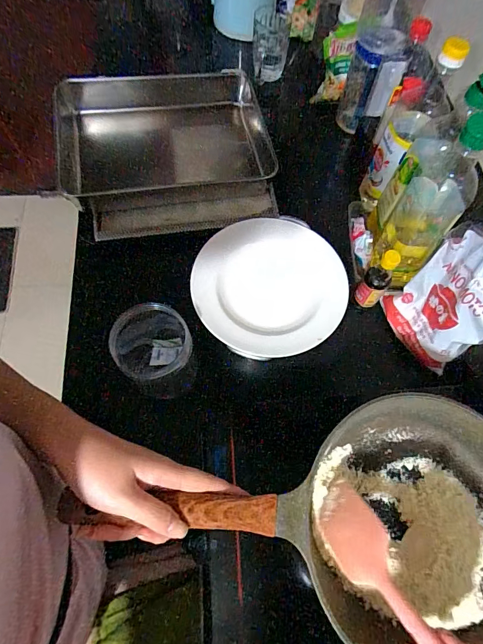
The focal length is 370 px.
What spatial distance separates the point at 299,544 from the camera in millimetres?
326

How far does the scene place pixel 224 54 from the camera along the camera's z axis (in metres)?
0.99

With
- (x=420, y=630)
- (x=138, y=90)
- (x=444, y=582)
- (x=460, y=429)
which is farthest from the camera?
(x=138, y=90)

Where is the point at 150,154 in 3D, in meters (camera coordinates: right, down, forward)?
(-0.197, -0.371, 0.829)

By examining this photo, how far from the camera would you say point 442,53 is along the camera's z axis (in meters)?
0.47

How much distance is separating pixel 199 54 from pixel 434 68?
3.069 ft

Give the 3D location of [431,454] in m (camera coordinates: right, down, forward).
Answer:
(0.219, 0.152, 0.412)

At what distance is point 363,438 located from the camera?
41.5cm

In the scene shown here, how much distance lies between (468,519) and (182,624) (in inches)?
13.48

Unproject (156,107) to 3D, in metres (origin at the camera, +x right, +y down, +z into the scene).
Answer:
(-0.172, -0.443, 0.771)

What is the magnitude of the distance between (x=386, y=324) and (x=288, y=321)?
205 millimetres

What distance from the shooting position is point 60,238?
5.951ft

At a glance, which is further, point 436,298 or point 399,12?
point 399,12

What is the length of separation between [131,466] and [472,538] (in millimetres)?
348

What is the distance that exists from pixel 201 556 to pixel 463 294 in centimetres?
48.4

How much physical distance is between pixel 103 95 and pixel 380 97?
0.54m

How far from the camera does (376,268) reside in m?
0.56

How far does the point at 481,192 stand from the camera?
45.4 cm

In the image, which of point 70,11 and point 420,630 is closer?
point 420,630

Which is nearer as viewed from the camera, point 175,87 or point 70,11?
point 175,87

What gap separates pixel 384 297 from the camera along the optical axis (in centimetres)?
60.7

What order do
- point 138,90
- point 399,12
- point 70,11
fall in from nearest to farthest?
point 399,12
point 138,90
point 70,11

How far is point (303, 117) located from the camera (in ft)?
2.89
